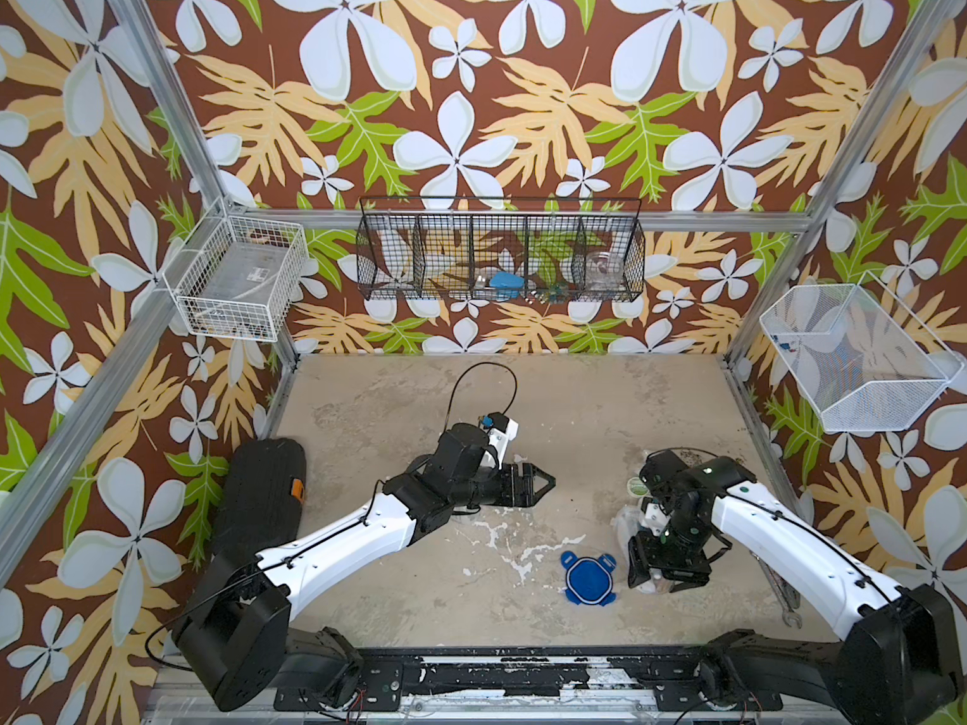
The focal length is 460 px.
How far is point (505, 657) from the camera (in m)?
0.788
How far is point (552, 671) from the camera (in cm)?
77.6
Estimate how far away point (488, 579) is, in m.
0.872
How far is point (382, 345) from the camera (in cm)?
125.6
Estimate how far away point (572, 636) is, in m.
0.811
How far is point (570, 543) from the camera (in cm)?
91.6
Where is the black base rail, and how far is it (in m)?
(665, 679), 0.760 m
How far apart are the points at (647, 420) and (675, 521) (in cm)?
47.2
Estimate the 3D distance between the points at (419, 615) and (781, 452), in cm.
88.9
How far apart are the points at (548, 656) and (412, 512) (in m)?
0.419
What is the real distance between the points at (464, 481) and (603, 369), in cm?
67.1
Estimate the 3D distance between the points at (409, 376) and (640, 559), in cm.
72.7
